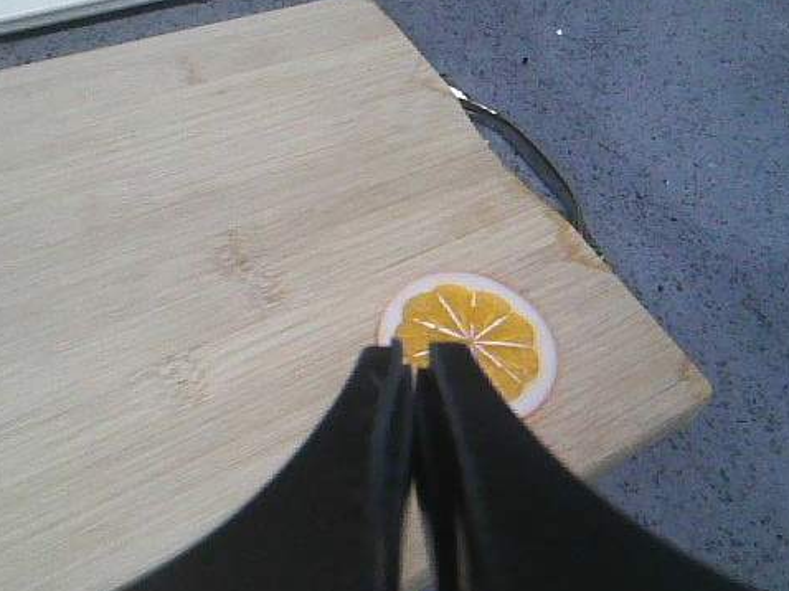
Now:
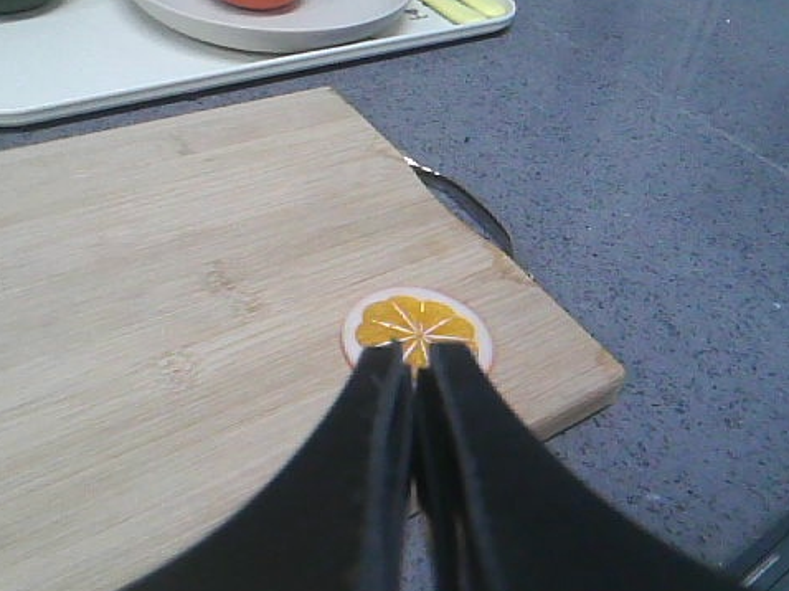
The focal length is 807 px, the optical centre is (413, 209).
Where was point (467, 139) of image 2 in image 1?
[526, 60]
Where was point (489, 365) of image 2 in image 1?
[553, 380]
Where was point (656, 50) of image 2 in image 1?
out of view
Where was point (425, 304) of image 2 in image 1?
[476, 296]
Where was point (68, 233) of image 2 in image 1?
[54, 190]
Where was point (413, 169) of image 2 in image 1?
[462, 105]
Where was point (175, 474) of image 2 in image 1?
[180, 523]
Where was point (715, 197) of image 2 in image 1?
out of view
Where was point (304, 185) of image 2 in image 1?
[334, 128]
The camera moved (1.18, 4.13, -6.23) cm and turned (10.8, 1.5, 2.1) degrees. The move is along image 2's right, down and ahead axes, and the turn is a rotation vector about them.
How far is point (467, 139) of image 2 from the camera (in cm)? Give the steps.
In image 1: (526, 60)
Lens distortion: small
Without the rotation = (526, 60) rotated by (-10.8, -1.5, -2.1) degrees = (500, 210)
Shift in y = 210 - 139 = 71 px
Pixels from centre = 210 - 209 = 1 px
Depth = (focal length * move down - pixels from centre * move ahead) / shift = (807 * 4.13 - 1 * (-6.23)) / 71 = (3332.91 - (-6.23)) / 71 = 3339.14 / 71 = 47.0 cm
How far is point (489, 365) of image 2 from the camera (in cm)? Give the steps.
In image 1: (553, 380)
Lens distortion: small
Without the rotation = (553, 380) rotated by (-10.8, -1.5, -2.1) degrees = (548, 541)
Shift in y = 541 - 365 = 176 px
Pixels from centre = 541 - 209 = 332 px
Depth = (focal length * move down - pixels from centre * move ahead) / shift = (807 * 4.13 - 332 * (-6.23)) / 176 = (3332.91 - (-2068.36)) / 176 = 5401.27 / 176 = 30.7 cm
